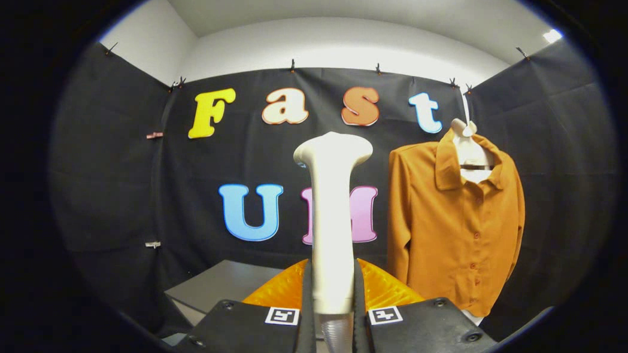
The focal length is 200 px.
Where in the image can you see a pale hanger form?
(469, 152)

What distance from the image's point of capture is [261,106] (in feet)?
3.007

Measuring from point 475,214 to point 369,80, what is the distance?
3.128 ft

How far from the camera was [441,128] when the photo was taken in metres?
0.921

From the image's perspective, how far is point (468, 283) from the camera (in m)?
0.274

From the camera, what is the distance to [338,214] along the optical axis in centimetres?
13.6

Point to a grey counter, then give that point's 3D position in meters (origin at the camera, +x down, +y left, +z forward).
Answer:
[216,288], at (0.319, 0.256, 0.371)

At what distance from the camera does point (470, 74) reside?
95.2cm

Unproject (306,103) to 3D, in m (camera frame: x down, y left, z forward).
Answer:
(-0.419, 0.046, 0.928)

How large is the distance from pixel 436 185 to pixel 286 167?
0.673 m

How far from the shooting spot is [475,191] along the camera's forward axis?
32.2 cm

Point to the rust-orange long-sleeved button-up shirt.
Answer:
(455, 221)

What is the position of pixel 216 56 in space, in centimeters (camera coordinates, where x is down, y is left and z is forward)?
(-94.5, 71.3, 98.7)

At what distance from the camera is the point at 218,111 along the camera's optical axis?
0.906 meters

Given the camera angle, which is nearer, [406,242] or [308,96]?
[406,242]

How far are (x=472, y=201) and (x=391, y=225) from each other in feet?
0.644

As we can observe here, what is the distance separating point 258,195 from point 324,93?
26.58 inches

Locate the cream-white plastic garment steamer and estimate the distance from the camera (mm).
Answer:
(333, 221), 132 mm

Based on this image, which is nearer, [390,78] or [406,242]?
[406,242]

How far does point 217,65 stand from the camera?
0.973m

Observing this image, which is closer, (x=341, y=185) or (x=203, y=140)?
(x=341, y=185)
